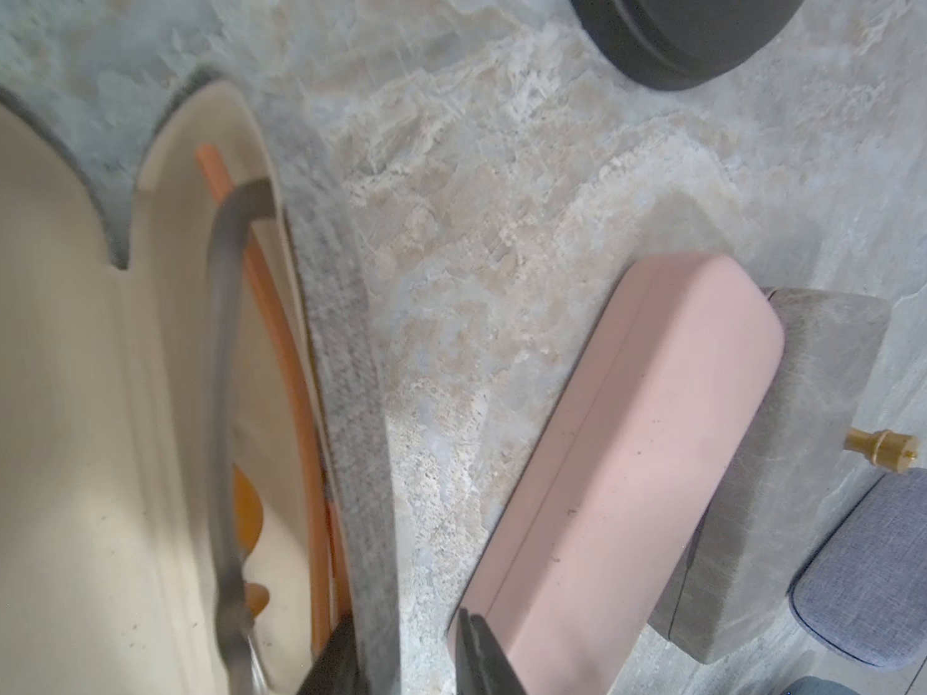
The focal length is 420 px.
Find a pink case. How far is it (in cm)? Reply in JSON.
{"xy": [676, 367], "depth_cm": 12.4}
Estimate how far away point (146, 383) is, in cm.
9.1
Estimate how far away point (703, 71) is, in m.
0.121
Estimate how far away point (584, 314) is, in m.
0.141
